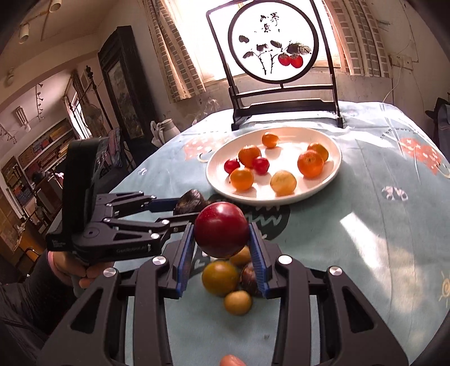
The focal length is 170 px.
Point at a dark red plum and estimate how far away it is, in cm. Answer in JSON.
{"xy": [222, 229], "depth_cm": 9.9}
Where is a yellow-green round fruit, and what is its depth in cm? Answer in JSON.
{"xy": [220, 277], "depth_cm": 15.3}
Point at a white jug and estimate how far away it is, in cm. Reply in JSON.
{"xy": [165, 127], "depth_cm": 109.5}
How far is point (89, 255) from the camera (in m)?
0.104
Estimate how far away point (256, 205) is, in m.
0.236
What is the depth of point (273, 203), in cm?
21.5
